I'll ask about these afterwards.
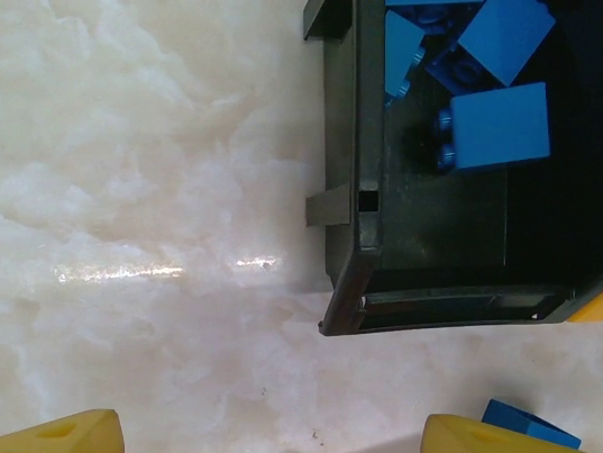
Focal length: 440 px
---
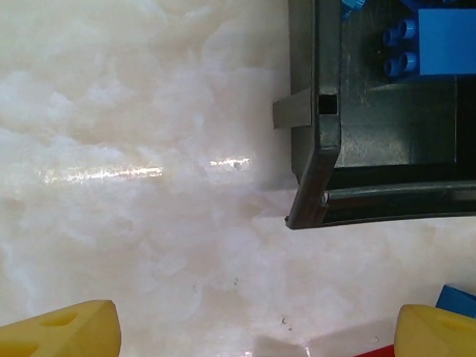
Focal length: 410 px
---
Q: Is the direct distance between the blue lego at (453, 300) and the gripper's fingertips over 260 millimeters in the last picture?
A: no
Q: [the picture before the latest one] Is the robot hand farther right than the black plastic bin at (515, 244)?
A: no
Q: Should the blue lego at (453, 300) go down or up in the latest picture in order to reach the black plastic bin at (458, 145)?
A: up
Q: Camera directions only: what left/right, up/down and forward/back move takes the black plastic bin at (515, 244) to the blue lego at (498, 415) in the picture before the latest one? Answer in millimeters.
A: left 5; down 92; forward 6
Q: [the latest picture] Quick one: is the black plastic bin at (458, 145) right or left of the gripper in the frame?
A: right
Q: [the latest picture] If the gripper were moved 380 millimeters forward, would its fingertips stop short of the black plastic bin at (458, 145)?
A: no
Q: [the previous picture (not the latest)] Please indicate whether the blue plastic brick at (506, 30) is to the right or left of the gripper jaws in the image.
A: right
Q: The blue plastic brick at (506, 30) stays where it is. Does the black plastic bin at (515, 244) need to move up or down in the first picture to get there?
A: up
